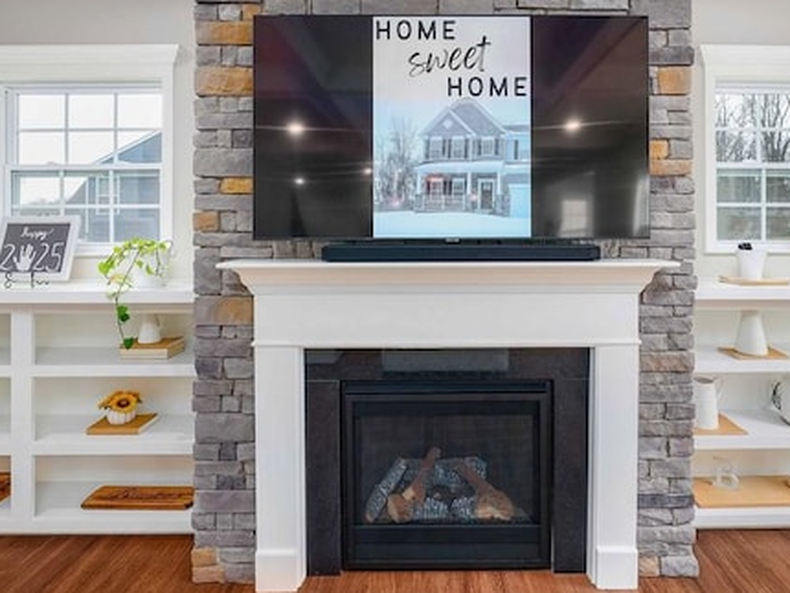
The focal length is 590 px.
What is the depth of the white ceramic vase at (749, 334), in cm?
258.8
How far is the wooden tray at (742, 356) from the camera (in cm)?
257.2
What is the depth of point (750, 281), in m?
2.578
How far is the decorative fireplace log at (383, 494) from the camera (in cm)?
218.8
